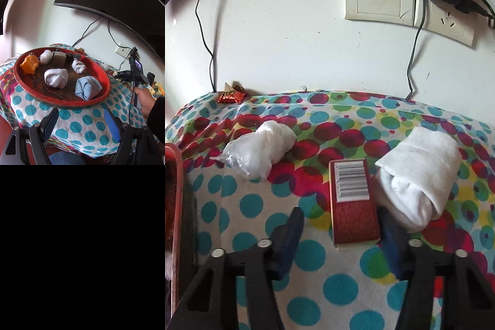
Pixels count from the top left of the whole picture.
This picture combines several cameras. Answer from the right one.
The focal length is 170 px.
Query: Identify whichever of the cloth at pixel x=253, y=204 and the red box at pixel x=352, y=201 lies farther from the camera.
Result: Of the cloth at pixel x=253, y=204 and the red box at pixel x=352, y=201, the one farther from the camera is the cloth.
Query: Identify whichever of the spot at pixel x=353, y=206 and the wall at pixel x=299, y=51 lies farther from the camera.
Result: Of the spot at pixel x=353, y=206 and the wall at pixel x=299, y=51, the one farther from the camera is the wall at pixel x=299, y=51.
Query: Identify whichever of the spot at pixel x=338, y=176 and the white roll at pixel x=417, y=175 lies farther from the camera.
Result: Of the spot at pixel x=338, y=176 and the white roll at pixel x=417, y=175, the one farther from the camera is the spot at pixel x=338, y=176.
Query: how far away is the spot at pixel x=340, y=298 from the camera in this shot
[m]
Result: Measured from the camera, the spot at pixel x=340, y=298 is 0.088 metres away.
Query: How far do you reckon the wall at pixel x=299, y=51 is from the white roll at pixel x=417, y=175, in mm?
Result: The Euclidean distance from the wall at pixel x=299, y=51 to the white roll at pixel x=417, y=175 measures 226 millimetres.
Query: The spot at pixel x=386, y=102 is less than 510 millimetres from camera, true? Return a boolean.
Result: true
